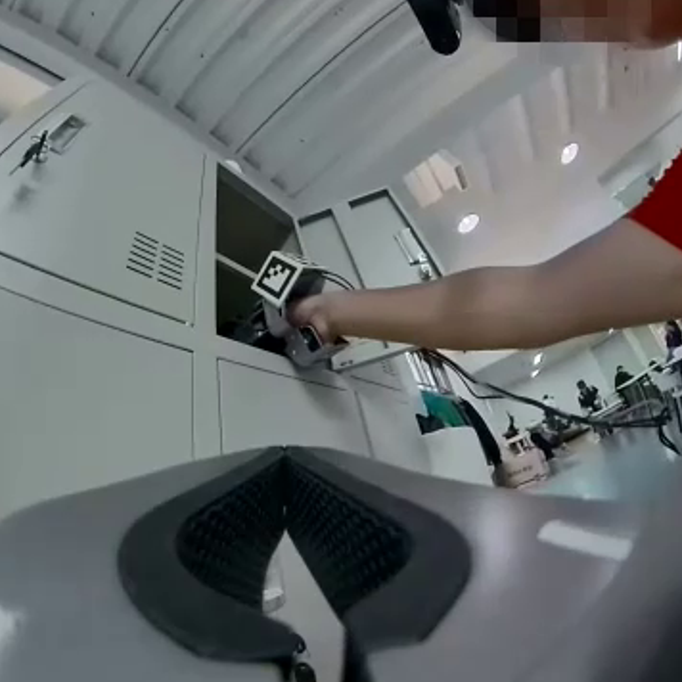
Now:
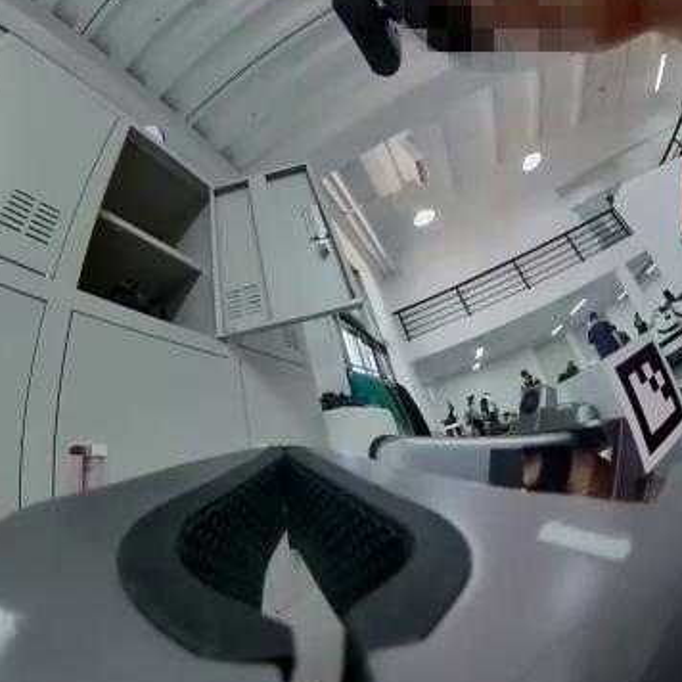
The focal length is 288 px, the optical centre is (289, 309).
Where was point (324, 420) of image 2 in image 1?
[425, 444]
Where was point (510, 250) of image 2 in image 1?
[555, 246]
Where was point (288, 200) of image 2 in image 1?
[376, 225]
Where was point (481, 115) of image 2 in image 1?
[512, 113]
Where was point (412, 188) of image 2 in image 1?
[453, 195]
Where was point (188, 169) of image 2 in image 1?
[271, 201]
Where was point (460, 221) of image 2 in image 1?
[503, 222]
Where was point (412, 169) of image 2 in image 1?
[452, 176]
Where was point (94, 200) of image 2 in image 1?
[209, 239]
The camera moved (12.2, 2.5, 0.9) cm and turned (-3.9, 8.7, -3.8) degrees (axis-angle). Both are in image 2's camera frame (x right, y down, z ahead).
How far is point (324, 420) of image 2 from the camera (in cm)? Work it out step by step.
Same point in image 1: (425, 444)
Lens distortion: too large to triangulate
Estimated depth ≈ 69.5 cm
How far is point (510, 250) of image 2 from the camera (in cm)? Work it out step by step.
Same point in image 1: (555, 246)
Lens distortion: too large to triangulate
Estimated depth ≈ 591.2 cm
